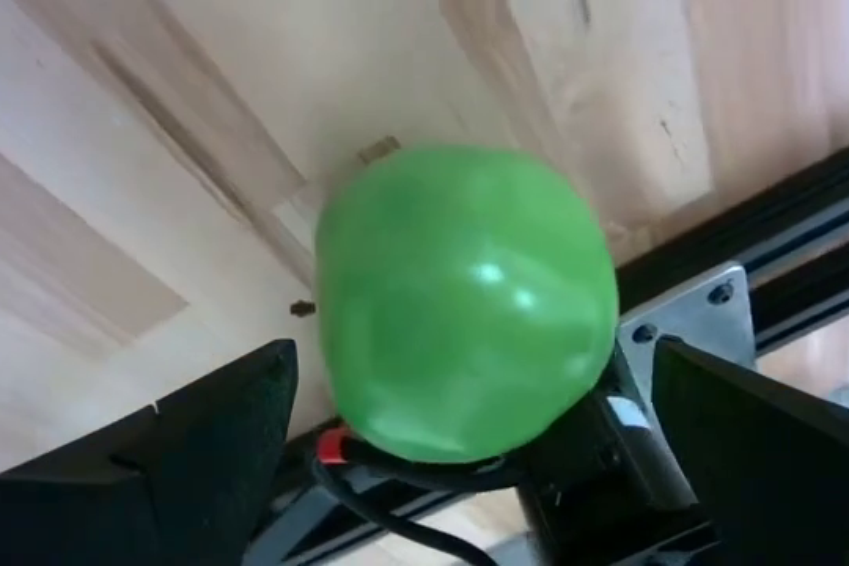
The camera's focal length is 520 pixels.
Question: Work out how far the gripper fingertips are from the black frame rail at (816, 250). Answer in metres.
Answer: My estimate: 0.155m.

